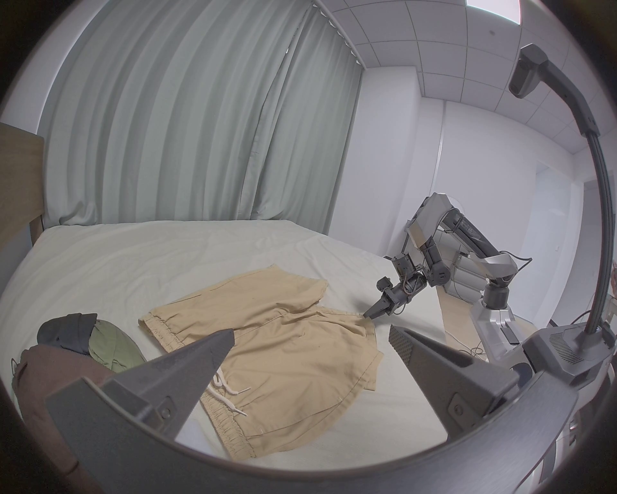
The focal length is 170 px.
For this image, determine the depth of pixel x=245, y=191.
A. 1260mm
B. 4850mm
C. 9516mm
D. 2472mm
A. 1260mm

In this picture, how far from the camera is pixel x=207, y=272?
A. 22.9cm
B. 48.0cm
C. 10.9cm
B. 48.0cm

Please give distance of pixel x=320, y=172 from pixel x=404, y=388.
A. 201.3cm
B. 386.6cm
A. 201.3cm

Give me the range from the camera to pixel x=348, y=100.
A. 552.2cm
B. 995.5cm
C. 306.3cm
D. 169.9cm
D. 169.9cm

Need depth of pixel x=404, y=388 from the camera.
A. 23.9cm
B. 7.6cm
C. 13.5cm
A. 23.9cm

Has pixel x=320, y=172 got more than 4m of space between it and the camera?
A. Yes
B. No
B. No

